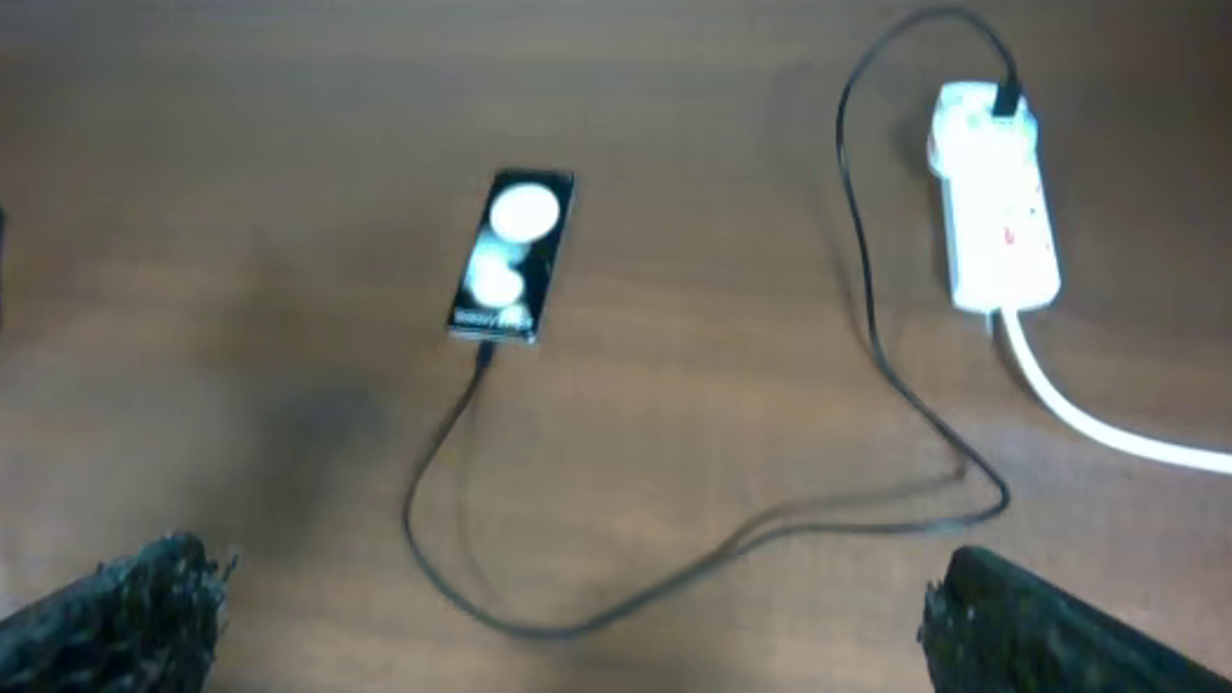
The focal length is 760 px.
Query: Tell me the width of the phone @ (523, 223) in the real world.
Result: 0.068 m
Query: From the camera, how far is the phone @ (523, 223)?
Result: 0.616 m
